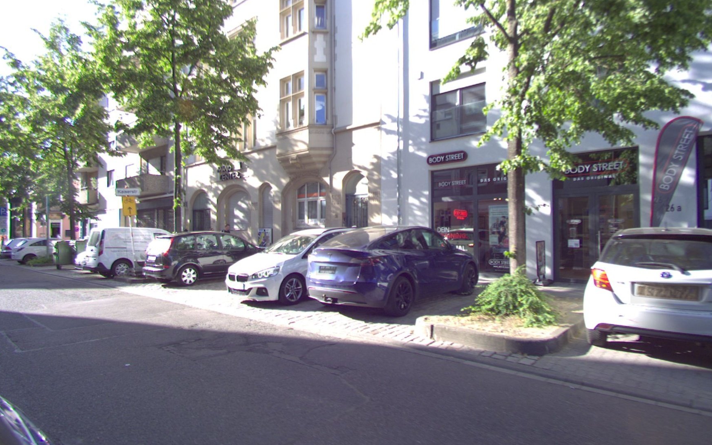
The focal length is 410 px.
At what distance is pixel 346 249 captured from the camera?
7105mm

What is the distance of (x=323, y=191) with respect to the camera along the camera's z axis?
697 inches

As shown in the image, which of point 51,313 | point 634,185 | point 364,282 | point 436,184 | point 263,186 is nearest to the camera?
point 364,282

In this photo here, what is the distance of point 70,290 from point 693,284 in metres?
14.6

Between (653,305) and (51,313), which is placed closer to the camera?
(653,305)

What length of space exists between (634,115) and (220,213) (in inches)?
764

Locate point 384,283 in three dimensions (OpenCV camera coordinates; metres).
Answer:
(0.47, 0.99, 6.82)

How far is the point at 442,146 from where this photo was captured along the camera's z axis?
13.3m

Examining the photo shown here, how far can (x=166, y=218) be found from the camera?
25447 mm

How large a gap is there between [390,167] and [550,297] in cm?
900

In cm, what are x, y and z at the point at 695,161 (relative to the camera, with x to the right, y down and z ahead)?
(752, -132, 924)

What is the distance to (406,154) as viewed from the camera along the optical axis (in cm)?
1419

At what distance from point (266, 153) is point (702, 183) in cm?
1562

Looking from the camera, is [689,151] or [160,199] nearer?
[689,151]

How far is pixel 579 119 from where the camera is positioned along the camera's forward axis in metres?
7.72

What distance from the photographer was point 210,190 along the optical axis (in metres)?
22.3

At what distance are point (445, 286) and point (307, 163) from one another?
9.77 metres

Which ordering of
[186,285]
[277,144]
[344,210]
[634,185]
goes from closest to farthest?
1. [634,185]
2. [186,285]
3. [344,210]
4. [277,144]

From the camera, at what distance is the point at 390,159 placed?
14604 millimetres

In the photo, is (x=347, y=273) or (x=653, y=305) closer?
(x=653, y=305)

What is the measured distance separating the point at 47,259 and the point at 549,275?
23.9 m

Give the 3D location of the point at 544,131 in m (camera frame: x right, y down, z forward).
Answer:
(3.29, -1.55, 7.22)

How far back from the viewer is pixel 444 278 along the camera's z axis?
844cm
